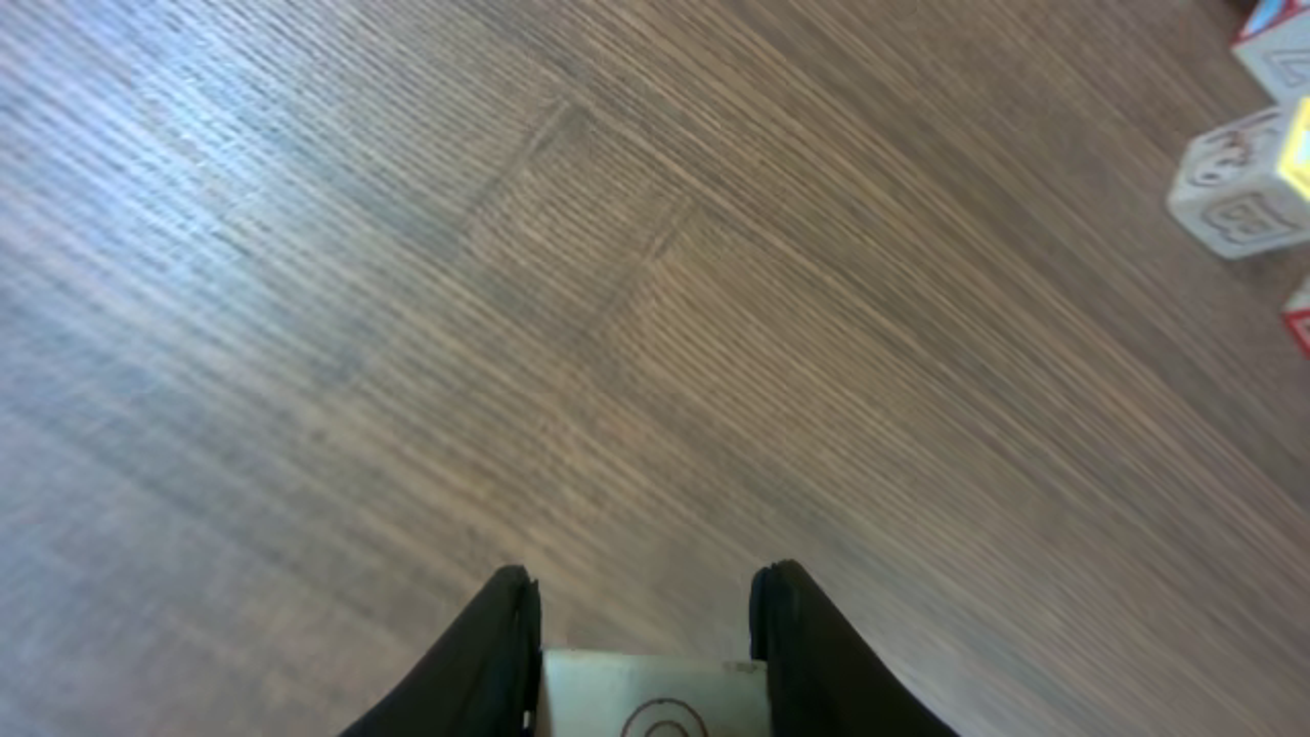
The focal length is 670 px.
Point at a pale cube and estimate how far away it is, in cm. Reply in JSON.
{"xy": [653, 695], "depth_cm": 7.8}
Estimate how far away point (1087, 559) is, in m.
0.183
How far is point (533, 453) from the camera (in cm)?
14.3
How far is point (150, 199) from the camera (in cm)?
12.7
